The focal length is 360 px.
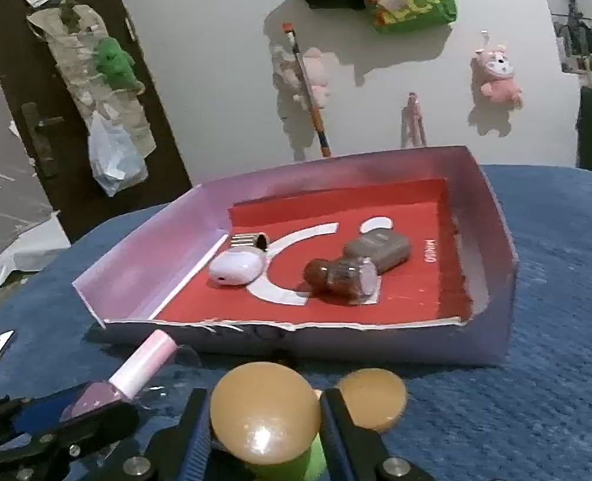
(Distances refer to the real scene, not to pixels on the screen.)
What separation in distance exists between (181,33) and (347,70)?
72.6 centimetres

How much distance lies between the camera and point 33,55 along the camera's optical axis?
2.734ft

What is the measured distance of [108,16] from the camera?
46.77 inches

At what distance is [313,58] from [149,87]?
2.425 ft

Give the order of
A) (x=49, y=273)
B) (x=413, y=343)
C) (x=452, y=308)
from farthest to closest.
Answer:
(x=49, y=273), (x=452, y=308), (x=413, y=343)

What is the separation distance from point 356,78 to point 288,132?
37.4cm

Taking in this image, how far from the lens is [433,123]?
1339 mm

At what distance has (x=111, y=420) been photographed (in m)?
0.133

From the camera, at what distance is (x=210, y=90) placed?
1469mm

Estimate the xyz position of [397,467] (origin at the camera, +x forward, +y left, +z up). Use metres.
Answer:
(0.069, -0.025, -0.051)

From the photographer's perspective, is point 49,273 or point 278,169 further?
point 49,273

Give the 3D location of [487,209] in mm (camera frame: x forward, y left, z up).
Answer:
(223, -132, 26)

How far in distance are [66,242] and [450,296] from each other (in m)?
1.000

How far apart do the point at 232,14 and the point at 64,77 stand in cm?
70.6

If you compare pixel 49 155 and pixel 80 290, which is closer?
pixel 80 290

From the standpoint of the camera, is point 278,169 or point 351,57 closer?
point 278,169

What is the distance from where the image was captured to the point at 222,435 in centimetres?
9.8

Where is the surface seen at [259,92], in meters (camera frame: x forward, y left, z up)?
(1.436, 0.143, 0.634)

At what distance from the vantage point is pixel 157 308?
0.324 m

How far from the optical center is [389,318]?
23.0 centimetres

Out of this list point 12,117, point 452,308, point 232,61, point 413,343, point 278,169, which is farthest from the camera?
point 232,61

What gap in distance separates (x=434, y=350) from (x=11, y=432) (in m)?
0.237

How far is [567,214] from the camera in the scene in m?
0.297
